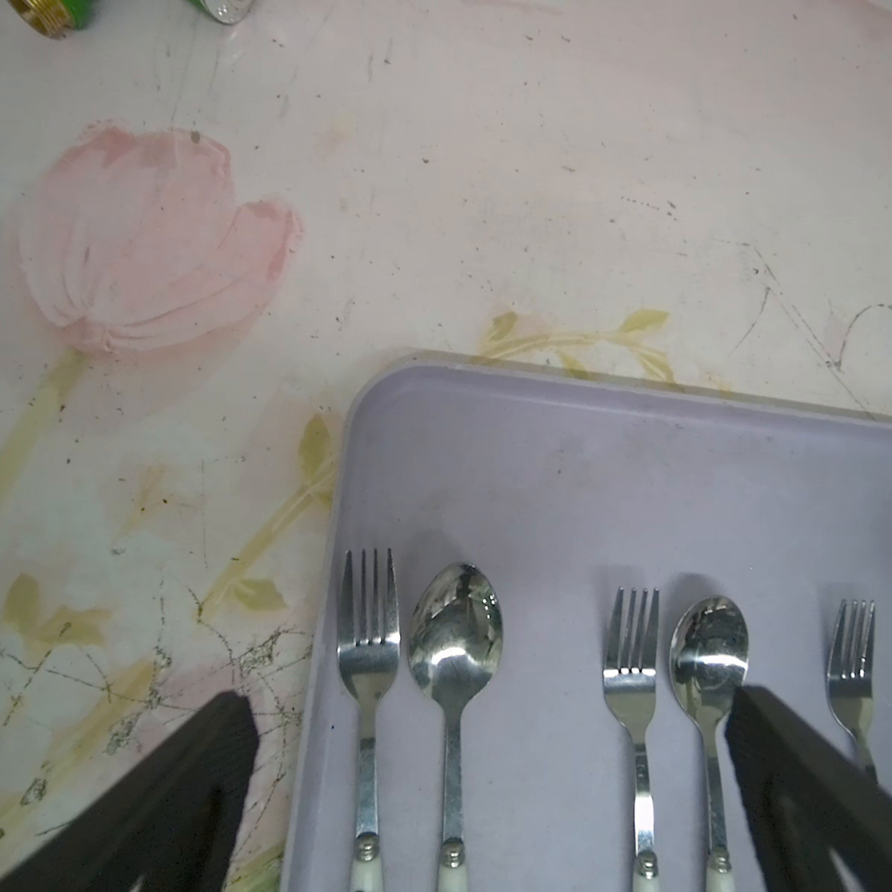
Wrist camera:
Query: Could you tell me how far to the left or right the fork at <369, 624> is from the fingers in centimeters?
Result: Left: 4.9cm
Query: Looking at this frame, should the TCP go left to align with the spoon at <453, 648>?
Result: Yep
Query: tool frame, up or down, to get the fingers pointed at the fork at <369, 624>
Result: Down
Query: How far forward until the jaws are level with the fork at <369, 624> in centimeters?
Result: Roughly 8.5cm
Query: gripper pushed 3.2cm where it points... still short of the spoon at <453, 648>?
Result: Yep
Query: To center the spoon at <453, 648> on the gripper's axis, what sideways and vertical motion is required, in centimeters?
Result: Left: 1.5cm; down: 6.7cm
